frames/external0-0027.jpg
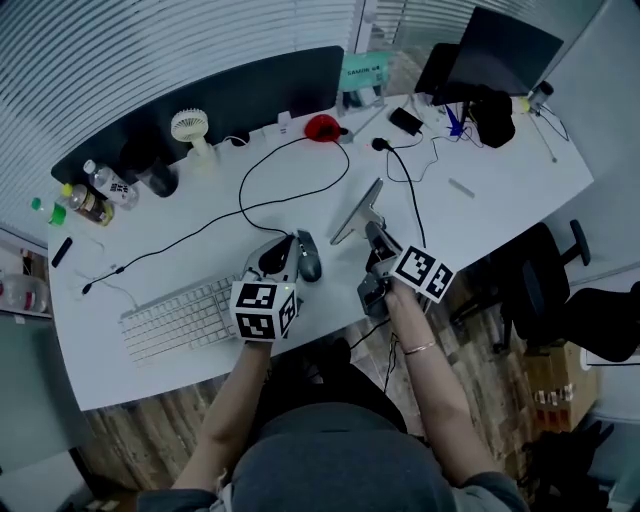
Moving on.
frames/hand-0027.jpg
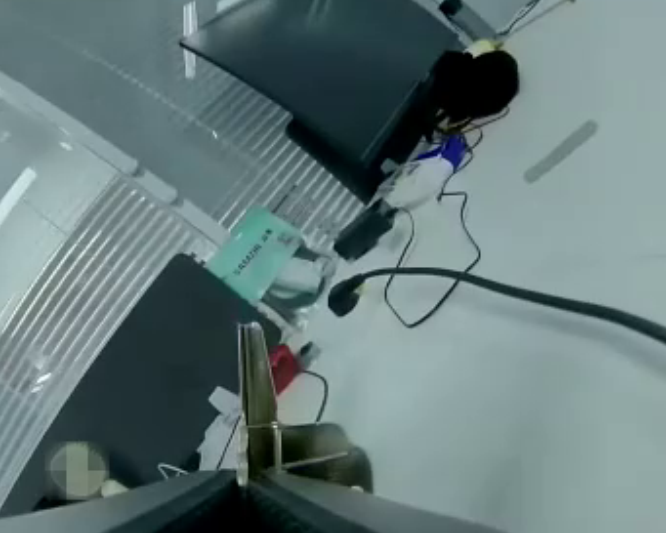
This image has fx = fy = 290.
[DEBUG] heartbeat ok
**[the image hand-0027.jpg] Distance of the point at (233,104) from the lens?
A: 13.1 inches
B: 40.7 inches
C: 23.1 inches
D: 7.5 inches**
C

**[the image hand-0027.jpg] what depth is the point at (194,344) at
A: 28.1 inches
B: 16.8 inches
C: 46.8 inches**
B

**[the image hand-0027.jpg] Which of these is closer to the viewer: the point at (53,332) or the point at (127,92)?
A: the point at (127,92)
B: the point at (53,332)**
B

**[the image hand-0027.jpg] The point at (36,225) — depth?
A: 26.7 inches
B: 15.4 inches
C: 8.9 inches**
B

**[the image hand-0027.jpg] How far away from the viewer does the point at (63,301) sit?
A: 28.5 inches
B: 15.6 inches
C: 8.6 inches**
B

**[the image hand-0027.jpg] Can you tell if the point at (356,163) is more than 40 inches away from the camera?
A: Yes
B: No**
B

